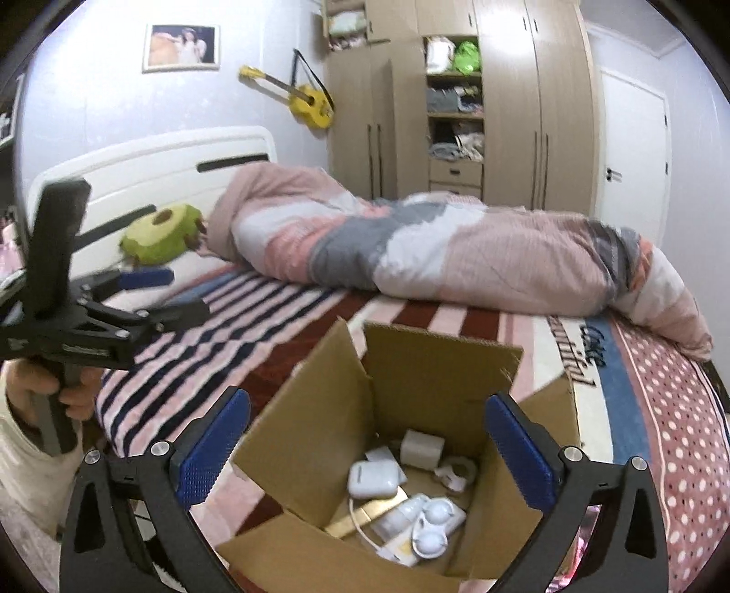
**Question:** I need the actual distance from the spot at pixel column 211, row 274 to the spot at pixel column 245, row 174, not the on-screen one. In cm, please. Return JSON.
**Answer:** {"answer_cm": 39.3}

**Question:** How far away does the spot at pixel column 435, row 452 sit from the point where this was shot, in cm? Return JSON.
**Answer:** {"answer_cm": 25.1}

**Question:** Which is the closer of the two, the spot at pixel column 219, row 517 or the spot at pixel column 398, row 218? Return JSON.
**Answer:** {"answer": "spot at pixel column 219, row 517"}

